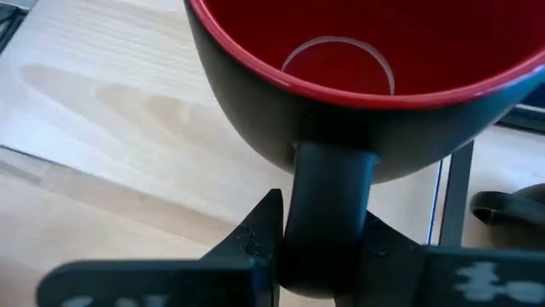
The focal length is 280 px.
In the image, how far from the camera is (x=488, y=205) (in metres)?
0.252

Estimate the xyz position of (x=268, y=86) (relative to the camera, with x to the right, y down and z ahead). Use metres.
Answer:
(-0.001, -0.016, 0.065)

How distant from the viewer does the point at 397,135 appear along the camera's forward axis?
68mm

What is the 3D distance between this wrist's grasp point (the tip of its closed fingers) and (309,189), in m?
0.034

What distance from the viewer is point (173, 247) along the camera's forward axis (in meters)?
0.342

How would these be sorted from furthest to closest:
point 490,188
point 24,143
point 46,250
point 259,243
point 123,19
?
point 123,19 → point 24,143 → point 46,250 → point 490,188 → point 259,243

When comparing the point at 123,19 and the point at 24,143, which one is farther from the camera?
the point at 123,19

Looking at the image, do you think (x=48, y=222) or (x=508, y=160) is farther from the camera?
(x=48, y=222)

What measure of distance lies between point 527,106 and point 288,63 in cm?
37.3

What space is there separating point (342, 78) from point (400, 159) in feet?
0.256

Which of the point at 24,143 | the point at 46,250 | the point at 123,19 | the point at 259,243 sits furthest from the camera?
the point at 123,19

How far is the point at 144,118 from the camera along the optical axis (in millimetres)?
399

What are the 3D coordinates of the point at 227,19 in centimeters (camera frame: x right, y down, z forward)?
(-1.8, -5.4, 11.1)

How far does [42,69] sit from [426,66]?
21.84 inches

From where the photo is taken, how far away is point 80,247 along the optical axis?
0.353 metres

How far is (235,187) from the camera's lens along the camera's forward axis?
0.356m

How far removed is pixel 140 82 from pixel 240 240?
1.386ft

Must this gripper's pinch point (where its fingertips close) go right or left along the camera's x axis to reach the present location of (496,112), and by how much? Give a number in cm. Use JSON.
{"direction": "right", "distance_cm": 4.6}

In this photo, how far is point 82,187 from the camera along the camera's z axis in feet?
1.239

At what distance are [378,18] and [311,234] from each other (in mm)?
118

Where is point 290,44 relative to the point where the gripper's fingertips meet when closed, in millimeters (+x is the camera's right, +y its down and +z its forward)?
(-1, -76, 35)

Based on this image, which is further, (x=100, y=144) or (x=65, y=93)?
(x=65, y=93)

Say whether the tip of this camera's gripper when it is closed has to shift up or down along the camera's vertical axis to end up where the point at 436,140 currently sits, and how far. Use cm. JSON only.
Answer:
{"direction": "up", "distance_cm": 2.2}

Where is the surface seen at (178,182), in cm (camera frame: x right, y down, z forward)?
(-12.5, 3.8, 36.5)

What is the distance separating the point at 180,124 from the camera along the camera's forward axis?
15.37 inches

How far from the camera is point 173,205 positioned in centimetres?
35.7

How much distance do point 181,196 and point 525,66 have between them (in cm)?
35.4
